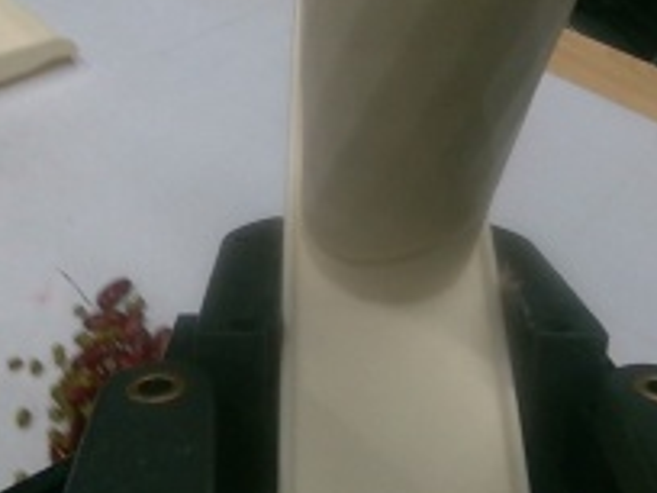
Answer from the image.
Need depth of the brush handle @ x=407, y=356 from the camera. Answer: 3 in
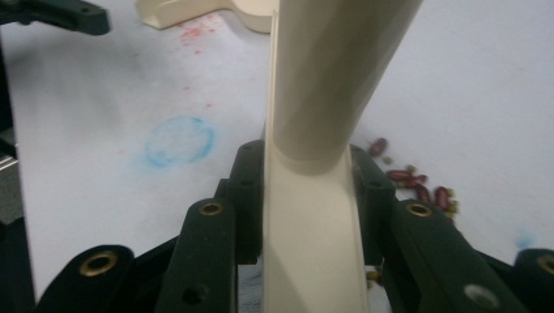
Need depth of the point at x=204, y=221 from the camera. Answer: 3 in
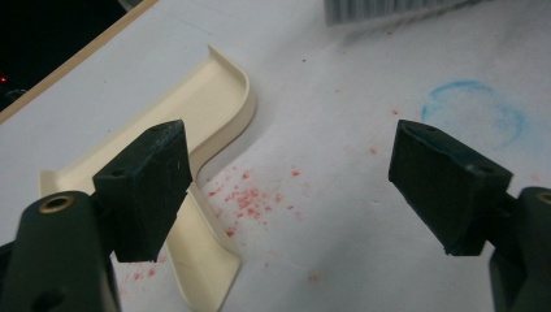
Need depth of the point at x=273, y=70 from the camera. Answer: 9 in
